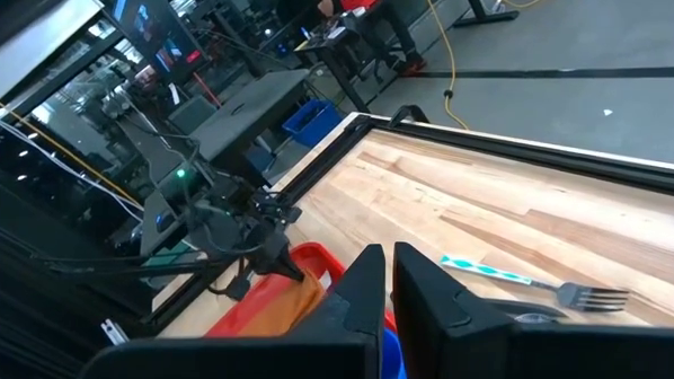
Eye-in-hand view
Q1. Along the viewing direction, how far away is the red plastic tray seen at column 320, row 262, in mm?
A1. 650 millimeters

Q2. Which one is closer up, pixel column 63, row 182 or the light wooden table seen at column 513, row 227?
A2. the light wooden table seen at column 513, row 227

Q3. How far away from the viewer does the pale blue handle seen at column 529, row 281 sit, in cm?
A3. 39.7 centimeters

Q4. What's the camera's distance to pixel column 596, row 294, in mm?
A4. 344 millimeters

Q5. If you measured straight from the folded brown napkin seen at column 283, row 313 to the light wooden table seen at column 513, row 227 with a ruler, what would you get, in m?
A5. 0.378 meters

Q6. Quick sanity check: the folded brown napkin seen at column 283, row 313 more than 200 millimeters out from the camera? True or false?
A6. true

